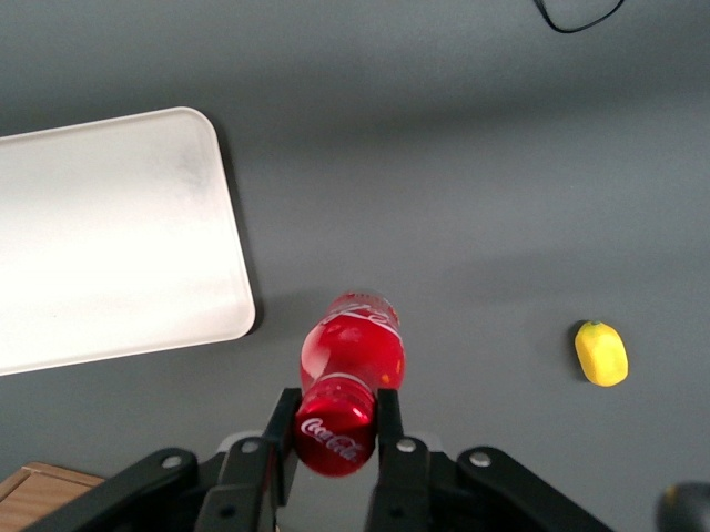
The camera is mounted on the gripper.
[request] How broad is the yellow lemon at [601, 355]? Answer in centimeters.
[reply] 5 cm
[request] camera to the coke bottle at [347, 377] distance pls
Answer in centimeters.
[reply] 14 cm
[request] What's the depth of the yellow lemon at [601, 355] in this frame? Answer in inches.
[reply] 19 in
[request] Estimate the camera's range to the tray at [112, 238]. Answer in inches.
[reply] 19 in
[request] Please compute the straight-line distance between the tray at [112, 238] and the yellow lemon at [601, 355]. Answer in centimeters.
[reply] 57 cm
